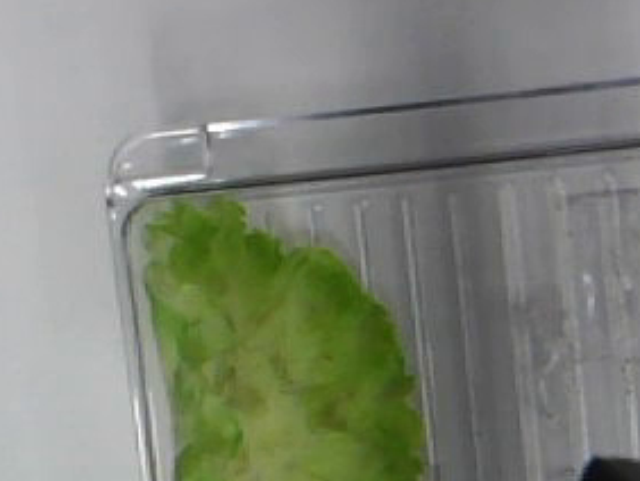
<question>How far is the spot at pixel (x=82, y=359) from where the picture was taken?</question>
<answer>10.3 inches</answer>
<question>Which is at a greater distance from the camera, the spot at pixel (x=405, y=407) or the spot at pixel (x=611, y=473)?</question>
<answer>the spot at pixel (x=405, y=407)</answer>
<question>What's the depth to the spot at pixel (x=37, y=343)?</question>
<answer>10.3 inches</answer>
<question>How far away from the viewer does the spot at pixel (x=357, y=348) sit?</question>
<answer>10.1 inches</answer>
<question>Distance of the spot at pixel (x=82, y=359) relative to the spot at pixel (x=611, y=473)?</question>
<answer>6.7 inches</answer>
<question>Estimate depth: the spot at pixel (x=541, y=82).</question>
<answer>10.2 inches</answer>
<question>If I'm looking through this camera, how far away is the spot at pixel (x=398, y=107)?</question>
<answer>10.2 inches</answer>
